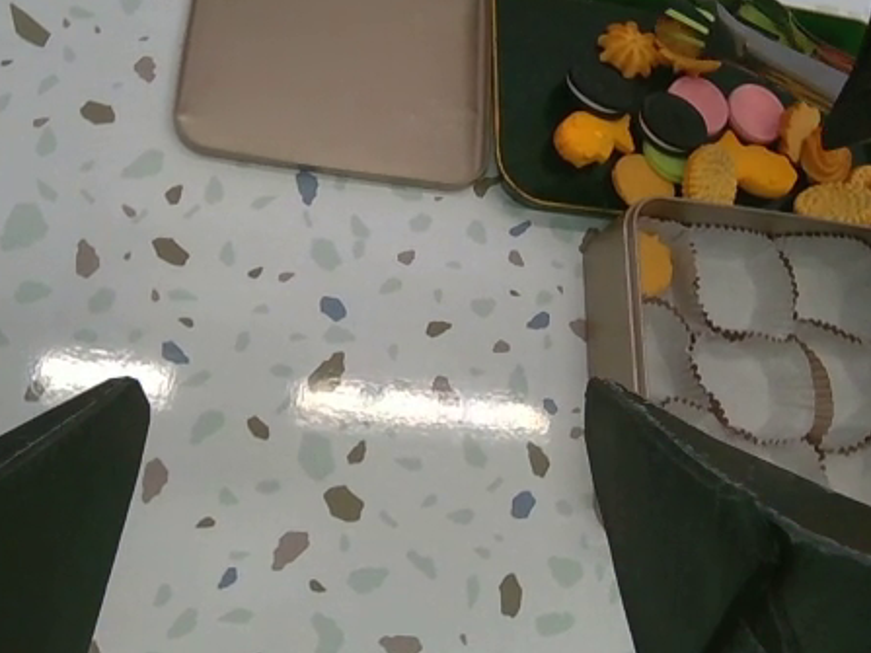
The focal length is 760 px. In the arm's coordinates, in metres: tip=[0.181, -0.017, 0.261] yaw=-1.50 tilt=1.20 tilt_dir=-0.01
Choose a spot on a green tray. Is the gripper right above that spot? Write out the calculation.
Green tray: at (554, 6)
Going straight down, the gripper lands at: (277, 484)
Offset right in the image: about 0.170 m
Offset up in the image: about 0.318 m
Image right, in the arm's axes = (cos(yaw), sin(yaw)) = (cos(-1.50), sin(-1.50)) = (0.071, -0.997)
Image up, in the arm's axes = (-sin(yaw), cos(yaw)) = (0.997, 0.071)
Move = offset right * image right + offset up * image up = 0.170 * (0.071, -0.997) + 0.318 * (0.997, 0.071) = (0.329, -0.147) m
Target = tip + move = (0.181, -0.017) + (0.329, -0.147) = (0.510, -0.164) m
Distance to move = sqrt(0.329^2 + (-0.147)^2) = 0.360 m
Lined up (within 0.02 m)? 0.360 >= 0.02, so no
